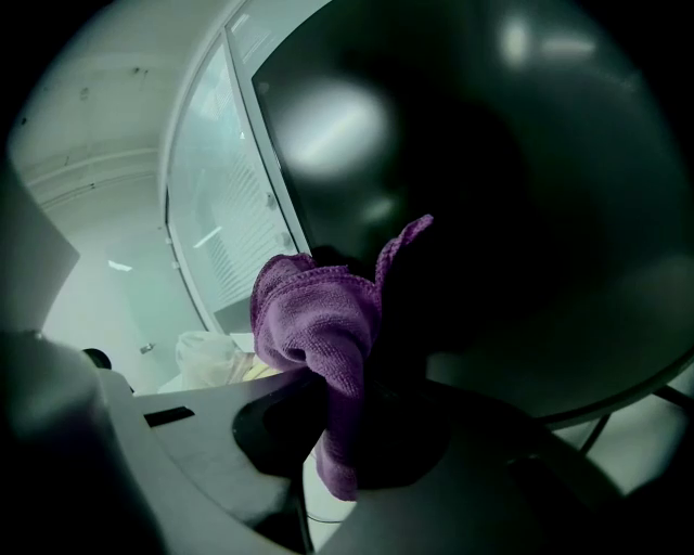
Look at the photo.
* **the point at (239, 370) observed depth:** 15.3 inches
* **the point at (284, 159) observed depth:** 3.7 inches
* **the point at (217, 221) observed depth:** 19.8 inches
